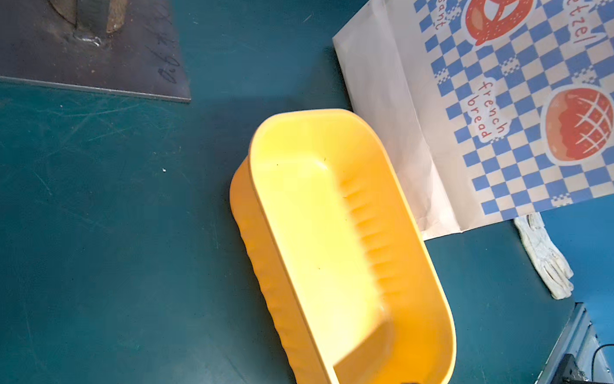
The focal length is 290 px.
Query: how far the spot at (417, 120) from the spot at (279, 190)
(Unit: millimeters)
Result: 178 millimetres.
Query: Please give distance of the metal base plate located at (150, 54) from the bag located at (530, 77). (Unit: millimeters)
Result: 324 millimetres.
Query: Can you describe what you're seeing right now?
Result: A yellow container with rounded corners sits on a dark teal surface, with a checkered paper bag with bread drawings, a whitish glove and part of a dark metal plate around it.
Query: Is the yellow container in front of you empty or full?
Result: Empty
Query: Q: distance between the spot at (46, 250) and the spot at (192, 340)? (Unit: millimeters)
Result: 109 millimetres.
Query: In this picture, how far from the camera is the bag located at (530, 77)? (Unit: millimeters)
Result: 289 millimetres.
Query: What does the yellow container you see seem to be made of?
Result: Smooth plastic
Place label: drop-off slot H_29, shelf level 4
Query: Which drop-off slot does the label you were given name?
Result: The label names drop-off slot H_29.
